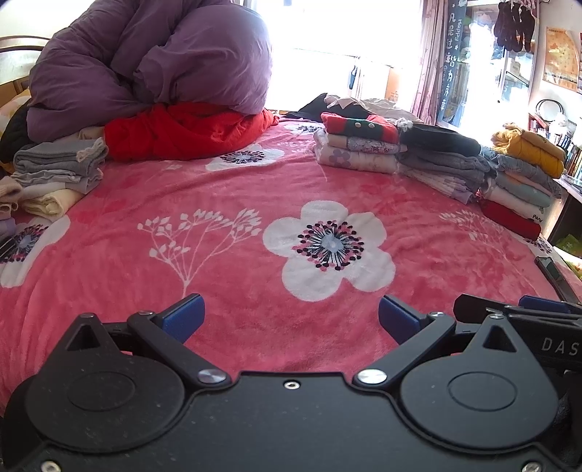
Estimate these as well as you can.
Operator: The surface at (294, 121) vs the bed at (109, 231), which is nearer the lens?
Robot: the bed at (109, 231)
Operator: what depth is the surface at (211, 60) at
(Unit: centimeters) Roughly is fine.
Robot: 55 cm
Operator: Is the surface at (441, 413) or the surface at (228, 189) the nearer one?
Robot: the surface at (441, 413)
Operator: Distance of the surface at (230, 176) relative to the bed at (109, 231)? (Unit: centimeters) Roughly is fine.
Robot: 28 cm
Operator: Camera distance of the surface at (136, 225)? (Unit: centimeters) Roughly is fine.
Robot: 39 cm
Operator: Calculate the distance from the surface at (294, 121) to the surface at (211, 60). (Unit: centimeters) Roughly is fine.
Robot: 58 cm
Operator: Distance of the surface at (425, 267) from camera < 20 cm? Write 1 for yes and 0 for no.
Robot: 0
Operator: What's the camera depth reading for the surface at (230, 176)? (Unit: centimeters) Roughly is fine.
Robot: 56 cm
